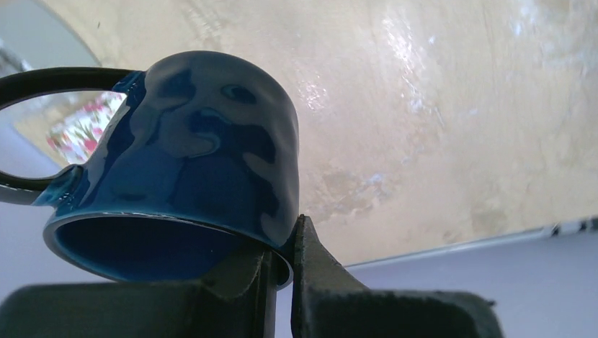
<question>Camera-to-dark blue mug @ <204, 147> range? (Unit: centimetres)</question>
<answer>10.1 cm.</answer>
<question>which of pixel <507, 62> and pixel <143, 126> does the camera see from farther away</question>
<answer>Pixel <507, 62>.</answer>
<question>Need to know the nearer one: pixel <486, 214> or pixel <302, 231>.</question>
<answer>Pixel <302, 231>.</answer>
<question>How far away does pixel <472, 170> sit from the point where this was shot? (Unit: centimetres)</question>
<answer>35.7 cm.</answer>
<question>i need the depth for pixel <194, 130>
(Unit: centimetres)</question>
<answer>10.3 cm.</answer>
